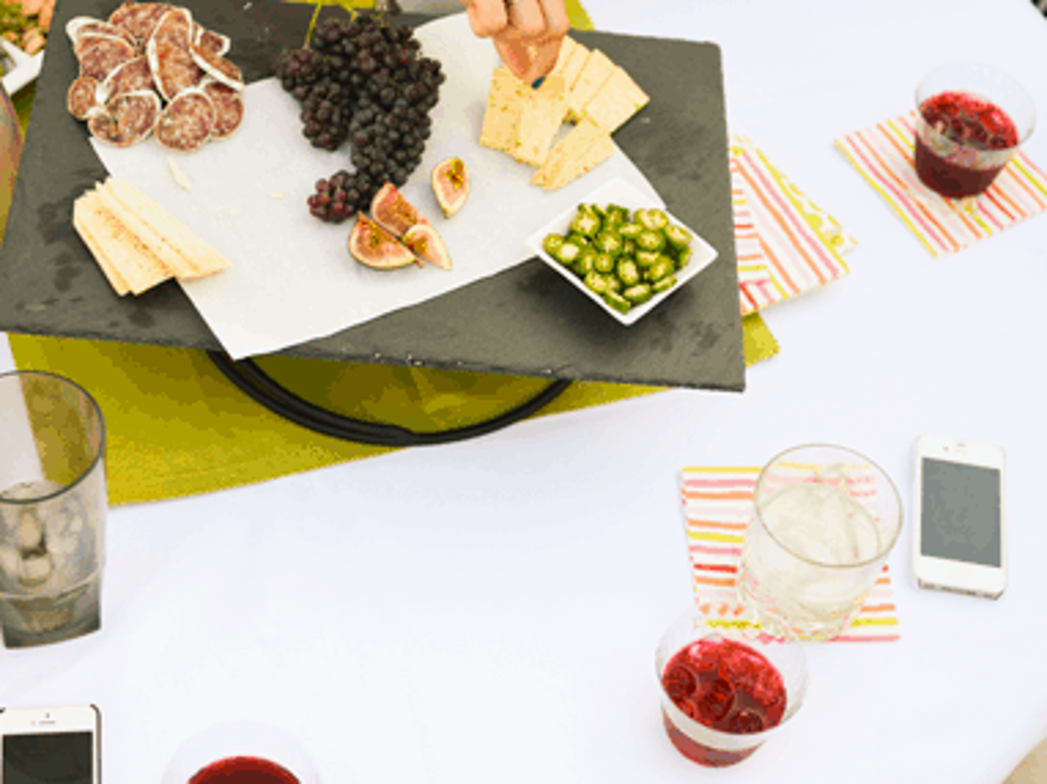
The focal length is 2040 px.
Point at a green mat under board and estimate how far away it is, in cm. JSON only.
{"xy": [193, 396], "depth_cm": 131.6}
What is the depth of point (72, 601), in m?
1.173
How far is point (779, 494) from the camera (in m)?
1.240
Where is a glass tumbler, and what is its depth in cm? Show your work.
Location: (31, 503)
Edges: (15, 371), (50, 642)
Size in the image = √((50 - 15)² + (642 - 371)²) = 273 px
Physical size ≈ 15.3 cm
Depth = focal length × physical size / size in the image = 2040 × 15.3 / 273 = 114.3 cm
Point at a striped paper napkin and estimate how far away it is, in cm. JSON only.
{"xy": [935, 209], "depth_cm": 144.7}
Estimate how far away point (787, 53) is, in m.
1.551
